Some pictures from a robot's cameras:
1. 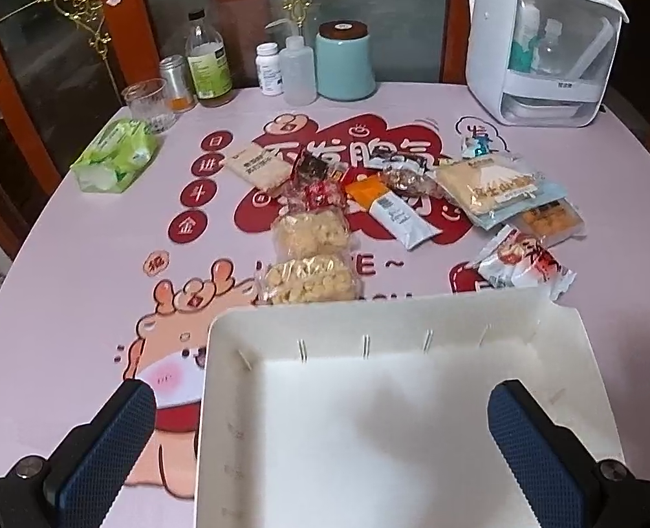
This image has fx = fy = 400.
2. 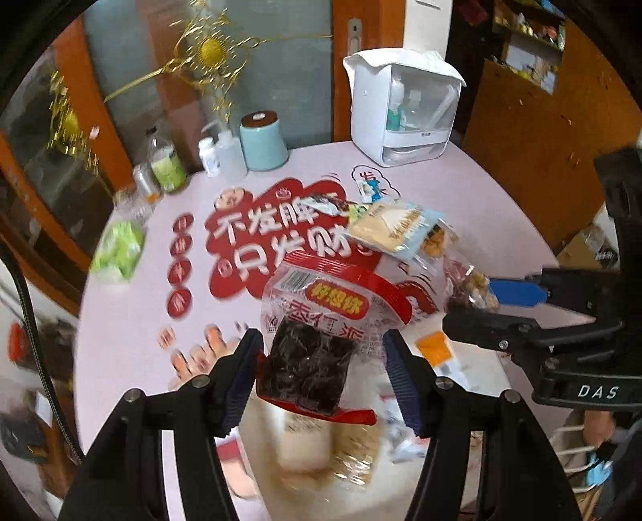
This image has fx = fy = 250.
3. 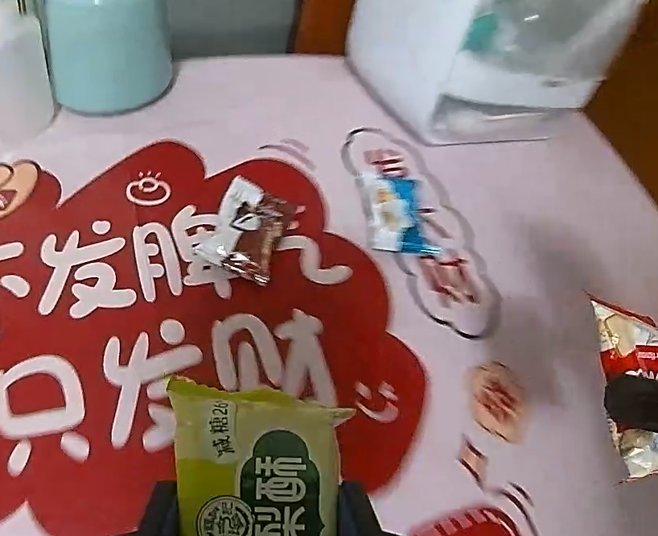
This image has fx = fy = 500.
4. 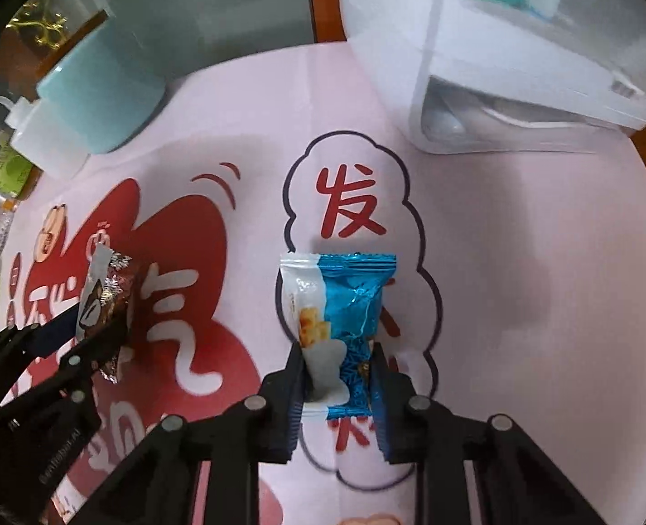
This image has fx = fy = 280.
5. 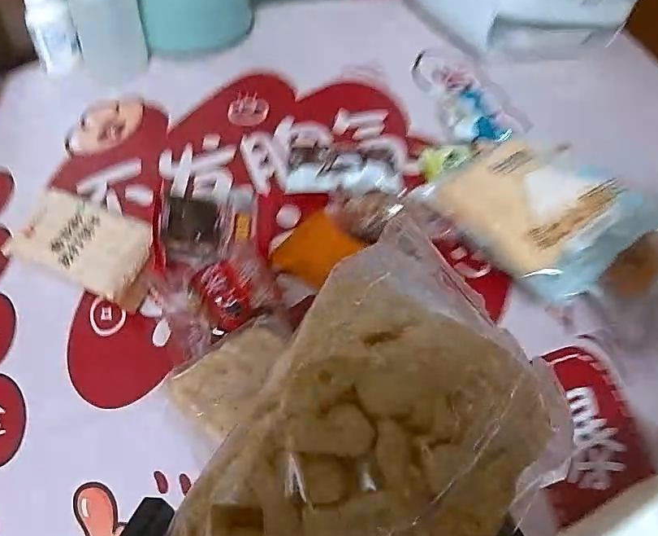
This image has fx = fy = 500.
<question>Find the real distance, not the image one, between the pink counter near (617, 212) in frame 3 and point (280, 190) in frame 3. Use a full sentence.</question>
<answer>The 3D distance between the pink counter near (617, 212) in frame 3 and point (280, 190) in frame 3 comes to 39.8 cm.</answer>
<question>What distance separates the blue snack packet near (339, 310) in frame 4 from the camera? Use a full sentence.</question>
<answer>Relative to the camera, the blue snack packet near (339, 310) in frame 4 sits at a depth of 10.3 cm.</answer>
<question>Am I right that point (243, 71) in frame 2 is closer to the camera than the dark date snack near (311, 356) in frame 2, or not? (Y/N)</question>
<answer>N</answer>
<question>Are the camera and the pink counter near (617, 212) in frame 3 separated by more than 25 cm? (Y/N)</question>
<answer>Y</answer>
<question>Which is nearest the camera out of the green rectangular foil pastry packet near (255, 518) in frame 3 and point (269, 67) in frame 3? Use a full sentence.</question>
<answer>Looking at the green rectangular foil pastry packet near (255, 518) in frame 3 and point (269, 67) in frame 3, what sits nearer the lens is the green rectangular foil pastry packet near (255, 518) in frame 3.</answer>
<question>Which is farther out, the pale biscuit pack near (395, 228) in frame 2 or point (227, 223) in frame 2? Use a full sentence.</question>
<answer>Measured from the camera, the farther of the pale biscuit pack near (395, 228) in frame 2 and point (227, 223) in frame 2 is point (227, 223) in frame 2.</answer>
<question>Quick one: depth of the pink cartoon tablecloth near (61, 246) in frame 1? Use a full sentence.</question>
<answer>The depth at the pink cartoon tablecloth near (61, 246) in frame 1 is 49.5 cm.</answer>
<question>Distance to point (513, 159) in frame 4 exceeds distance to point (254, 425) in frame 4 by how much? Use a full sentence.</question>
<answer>The difference in camera distance, point (513, 159) in frame 4 minus point (254, 425) in frame 4, is 8.9 cm.</answer>
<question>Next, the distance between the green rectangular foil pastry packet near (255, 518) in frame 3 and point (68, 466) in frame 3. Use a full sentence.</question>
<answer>Measured point to point, the green rectangular foil pastry packet near (255, 518) in frame 3 and point (68, 466) in frame 3 are 18.6 cm apart.</answer>
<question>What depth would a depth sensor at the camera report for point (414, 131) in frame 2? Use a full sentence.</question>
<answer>The camera sees point (414, 131) in frame 2 at a depth of 47.1 cm.</answer>
